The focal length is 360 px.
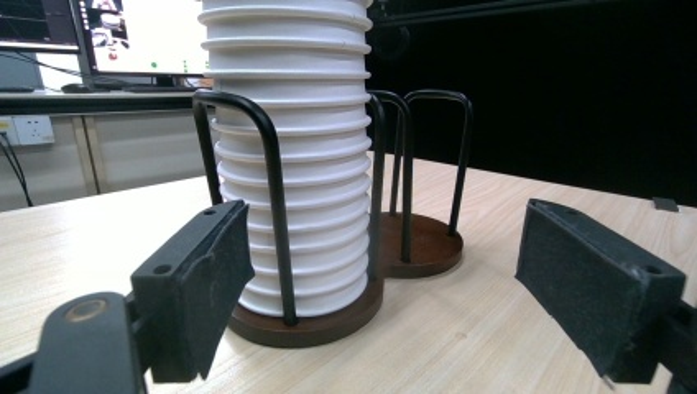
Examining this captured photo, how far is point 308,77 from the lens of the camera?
0.158m

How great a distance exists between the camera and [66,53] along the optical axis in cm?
144.2

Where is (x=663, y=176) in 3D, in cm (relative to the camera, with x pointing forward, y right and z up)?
(59.7, 53.1, 3.6)

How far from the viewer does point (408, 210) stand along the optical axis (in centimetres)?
24.8

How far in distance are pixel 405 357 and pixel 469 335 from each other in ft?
0.139

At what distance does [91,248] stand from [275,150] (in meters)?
0.246

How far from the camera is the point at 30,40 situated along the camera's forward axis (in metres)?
1.354

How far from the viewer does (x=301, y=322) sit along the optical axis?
193 mm

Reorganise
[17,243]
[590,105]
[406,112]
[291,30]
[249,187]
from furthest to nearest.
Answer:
[590,105] → [17,243] → [406,112] → [249,187] → [291,30]

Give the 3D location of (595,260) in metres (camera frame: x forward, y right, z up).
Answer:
(0.071, 0.050, -0.013)

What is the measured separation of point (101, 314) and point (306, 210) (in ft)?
0.401

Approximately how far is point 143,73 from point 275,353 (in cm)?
180.6

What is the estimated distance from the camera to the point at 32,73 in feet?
4.747

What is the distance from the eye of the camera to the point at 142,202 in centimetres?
41.6

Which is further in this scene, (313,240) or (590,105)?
(590,105)

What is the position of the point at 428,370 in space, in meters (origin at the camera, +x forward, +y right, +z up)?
(0.179, 0.040, -0.087)

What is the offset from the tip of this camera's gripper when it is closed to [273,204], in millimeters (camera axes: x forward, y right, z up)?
(48, -44, 4)

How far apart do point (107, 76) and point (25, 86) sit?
29.0 cm

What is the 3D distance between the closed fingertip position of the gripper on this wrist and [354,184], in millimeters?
78

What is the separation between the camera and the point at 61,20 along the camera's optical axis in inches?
55.07

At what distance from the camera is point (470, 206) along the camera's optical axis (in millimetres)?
415

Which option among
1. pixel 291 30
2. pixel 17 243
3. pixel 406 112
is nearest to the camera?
pixel 291 30

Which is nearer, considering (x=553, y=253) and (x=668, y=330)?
(x=668, y=330)

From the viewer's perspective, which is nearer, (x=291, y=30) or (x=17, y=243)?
(x=291, y=30)

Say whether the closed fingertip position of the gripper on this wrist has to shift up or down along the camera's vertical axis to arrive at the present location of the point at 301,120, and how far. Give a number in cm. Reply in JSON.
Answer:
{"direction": "up", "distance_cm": 4.3}

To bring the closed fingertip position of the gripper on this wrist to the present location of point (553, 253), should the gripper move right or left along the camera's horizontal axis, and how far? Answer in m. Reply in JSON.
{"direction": "right", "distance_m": 0.039}
